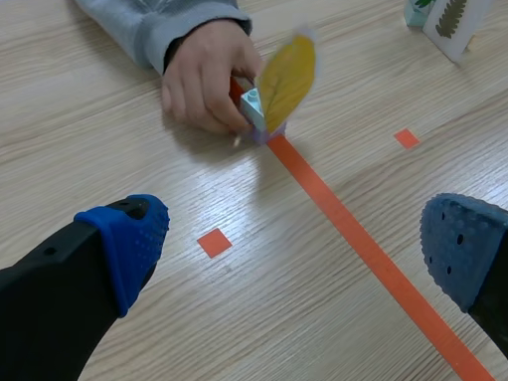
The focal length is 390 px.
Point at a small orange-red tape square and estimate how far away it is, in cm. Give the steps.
Location: (215, 243)
Edge pixels: (204, 249), (225, 235)
Span in pixels = sqrt((225 - 204)**2 + (249 - 235)**2) = 25 px
Physical span ~ 1.9 cm
Distance = focal length * physical span / span in pixels = 390 * 1.9 / 25 = 29.6 cm
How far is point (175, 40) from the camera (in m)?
0.355
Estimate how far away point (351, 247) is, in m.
0.313
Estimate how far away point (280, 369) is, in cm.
26.2
